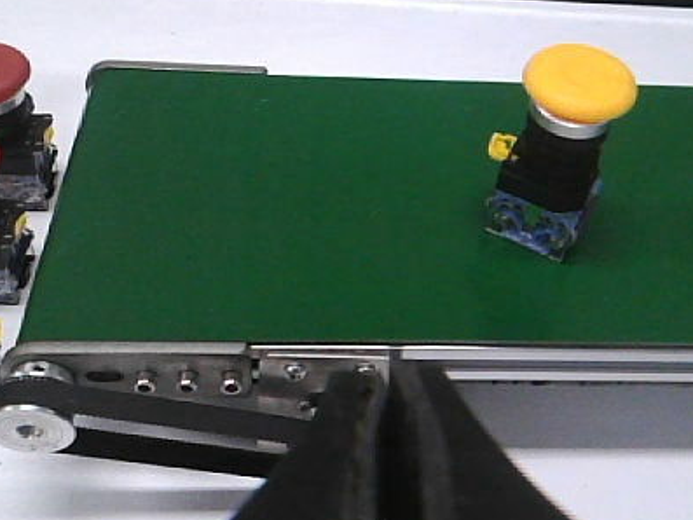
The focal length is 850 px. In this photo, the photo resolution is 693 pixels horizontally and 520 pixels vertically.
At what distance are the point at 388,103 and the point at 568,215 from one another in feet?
0.359

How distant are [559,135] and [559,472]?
0.459ft

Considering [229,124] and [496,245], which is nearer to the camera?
[496,245]

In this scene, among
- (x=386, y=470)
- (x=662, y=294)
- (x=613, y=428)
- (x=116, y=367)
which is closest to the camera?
(x=386, y=470)

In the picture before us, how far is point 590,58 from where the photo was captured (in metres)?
0.284

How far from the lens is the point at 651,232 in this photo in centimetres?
33.5

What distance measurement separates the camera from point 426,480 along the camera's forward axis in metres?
0.089

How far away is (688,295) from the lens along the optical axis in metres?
0.315

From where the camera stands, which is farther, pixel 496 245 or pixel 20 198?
pixel 20 198

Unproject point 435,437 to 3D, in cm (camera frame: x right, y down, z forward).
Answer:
(1.0, 2.0, 9.7)

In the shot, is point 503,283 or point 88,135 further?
point 88,135

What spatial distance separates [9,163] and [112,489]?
0.522 feet

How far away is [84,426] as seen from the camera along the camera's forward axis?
28.2 cm

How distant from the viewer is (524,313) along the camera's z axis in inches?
12.06

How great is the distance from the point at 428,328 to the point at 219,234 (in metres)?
0.087

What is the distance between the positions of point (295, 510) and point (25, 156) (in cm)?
35.0

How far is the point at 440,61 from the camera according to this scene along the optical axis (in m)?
0.517

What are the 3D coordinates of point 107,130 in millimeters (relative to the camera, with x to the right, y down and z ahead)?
(-99, -54, 359)

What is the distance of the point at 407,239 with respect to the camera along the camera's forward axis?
32.8 centimetres

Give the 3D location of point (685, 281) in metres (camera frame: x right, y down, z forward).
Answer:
(0.128, 0.008, 0.319)

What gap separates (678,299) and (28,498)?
251 mm

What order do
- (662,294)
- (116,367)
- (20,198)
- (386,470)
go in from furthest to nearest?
(20,198)
(662,294)
(116,367)
(386,470)

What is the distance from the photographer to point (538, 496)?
8.3 centimetres
